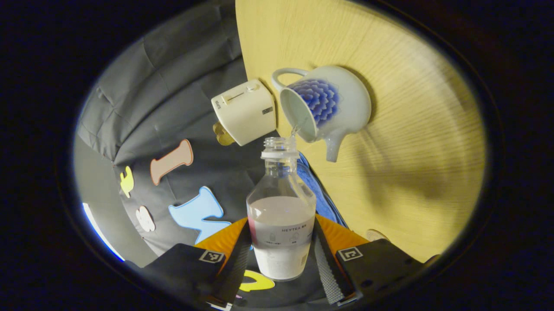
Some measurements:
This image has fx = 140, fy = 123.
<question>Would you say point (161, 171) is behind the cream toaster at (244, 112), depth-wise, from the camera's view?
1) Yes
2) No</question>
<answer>1)</answer>
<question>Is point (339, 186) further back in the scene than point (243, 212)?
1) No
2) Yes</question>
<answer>1)</answer>
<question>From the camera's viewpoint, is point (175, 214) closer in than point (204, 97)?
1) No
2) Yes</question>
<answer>1)</answer>
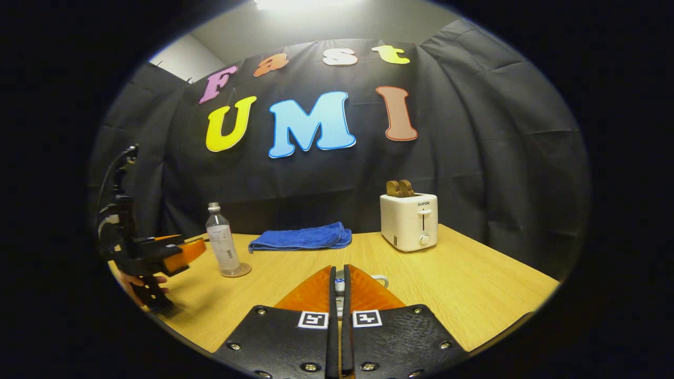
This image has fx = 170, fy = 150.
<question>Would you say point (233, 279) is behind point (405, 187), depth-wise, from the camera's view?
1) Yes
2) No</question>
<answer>2)</answer>
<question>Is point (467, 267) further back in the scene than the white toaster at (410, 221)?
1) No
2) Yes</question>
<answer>1)</answer>
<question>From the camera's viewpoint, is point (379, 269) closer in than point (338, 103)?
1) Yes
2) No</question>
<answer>1)</answer>
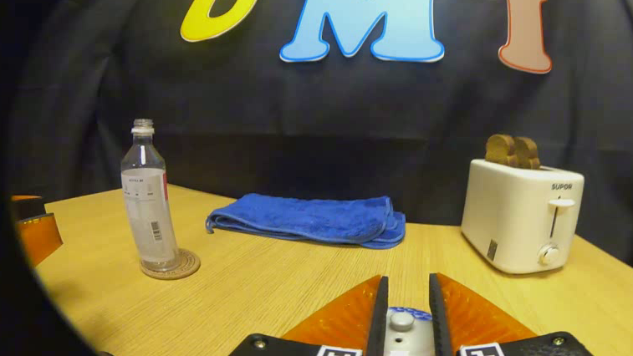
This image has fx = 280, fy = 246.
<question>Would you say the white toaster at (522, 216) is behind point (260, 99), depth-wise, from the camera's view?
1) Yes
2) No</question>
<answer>2)</answer>
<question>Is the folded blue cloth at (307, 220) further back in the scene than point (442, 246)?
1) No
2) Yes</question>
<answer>2)</answer>
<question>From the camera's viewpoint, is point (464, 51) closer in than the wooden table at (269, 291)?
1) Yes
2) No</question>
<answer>2)</answer>
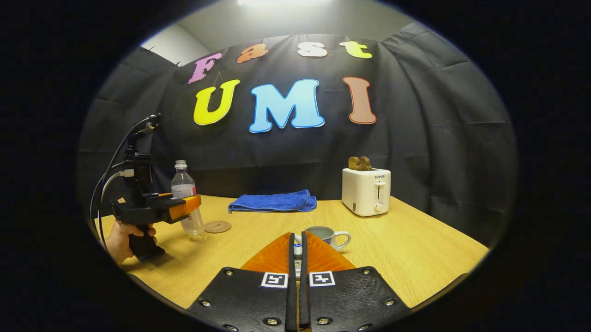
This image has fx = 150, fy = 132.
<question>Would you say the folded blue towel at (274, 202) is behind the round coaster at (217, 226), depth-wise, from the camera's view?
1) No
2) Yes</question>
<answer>2)</answer>
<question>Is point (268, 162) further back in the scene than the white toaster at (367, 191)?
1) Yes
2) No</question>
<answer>1)</answer>
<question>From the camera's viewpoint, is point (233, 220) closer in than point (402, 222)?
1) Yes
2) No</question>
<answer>2)</answer>
